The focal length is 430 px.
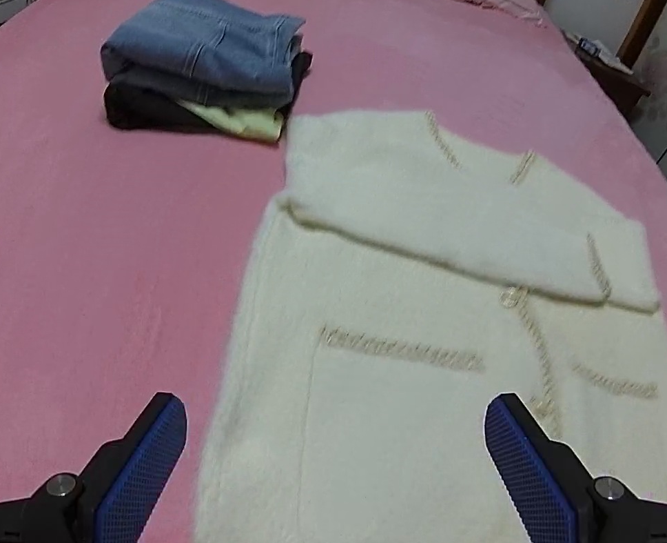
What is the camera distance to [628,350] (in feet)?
1.360

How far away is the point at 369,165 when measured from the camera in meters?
0.523

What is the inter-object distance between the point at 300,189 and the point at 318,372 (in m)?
0.211

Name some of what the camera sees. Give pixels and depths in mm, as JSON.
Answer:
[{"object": "cream knit cardigan", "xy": [444, 343], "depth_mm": 377}, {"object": "pink bed", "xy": [9, 260], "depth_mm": 352}]

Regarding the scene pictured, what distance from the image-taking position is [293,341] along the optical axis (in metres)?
0.349

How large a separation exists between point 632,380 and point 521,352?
0.164 meters

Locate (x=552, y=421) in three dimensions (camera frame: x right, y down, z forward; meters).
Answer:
(0.203, 0.136, 0.335)

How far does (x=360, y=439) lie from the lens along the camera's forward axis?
12.05 inches

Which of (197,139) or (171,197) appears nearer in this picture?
(171,197)

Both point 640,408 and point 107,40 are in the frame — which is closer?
point 640,408

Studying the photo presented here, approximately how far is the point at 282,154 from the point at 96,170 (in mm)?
238

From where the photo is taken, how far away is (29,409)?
270 mm

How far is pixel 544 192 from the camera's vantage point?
0.586 m

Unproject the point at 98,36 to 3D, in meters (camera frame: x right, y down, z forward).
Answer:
(-0.487, -0.495, 0.685)

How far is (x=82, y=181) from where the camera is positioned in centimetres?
43.6

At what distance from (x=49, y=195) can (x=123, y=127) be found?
0.151 meters

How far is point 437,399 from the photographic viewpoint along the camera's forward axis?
1.110 ft

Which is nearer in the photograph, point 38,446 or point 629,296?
point 38,446
